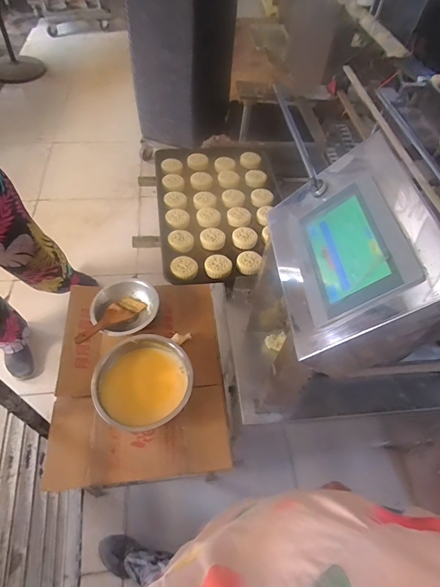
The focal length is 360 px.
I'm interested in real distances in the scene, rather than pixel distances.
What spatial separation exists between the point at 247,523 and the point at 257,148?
120.9cm

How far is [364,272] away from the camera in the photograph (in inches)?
18.55

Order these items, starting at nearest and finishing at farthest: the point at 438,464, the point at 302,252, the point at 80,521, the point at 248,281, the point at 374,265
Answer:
1. the point at 374,265
2. the point at 302,252
3. the point at 248,281
4. the point at 80,521
5. the point at 438,464

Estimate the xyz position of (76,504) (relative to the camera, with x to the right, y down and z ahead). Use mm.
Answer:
(-439, 643, 1086)

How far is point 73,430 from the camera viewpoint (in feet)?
2.788

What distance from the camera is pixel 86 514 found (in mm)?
1118

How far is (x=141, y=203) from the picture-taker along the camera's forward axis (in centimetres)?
215.9

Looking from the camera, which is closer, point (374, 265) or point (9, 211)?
point (374, 265)

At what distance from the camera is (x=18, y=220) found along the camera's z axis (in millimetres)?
1060

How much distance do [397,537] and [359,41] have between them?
2.605 metres

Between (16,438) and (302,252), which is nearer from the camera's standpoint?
(302,252)

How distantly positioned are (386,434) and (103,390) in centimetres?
111.4

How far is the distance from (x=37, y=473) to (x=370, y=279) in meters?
0.895

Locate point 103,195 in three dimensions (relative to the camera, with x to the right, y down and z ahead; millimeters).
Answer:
(-734, -620, 2242)

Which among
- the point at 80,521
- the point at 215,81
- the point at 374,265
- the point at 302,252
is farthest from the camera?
the point at 215,81

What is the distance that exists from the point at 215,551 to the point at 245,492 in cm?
108.6

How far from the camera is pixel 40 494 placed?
2.835ft

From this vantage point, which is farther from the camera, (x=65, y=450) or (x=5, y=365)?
(x=5, y=365)

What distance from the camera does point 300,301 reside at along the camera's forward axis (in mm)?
529

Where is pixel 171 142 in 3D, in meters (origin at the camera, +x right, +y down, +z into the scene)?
(-0.298, -0.924, 2.169)

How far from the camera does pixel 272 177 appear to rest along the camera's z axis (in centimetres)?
122.3

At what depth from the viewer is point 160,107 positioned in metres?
2.017

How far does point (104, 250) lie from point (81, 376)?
45.07 inches
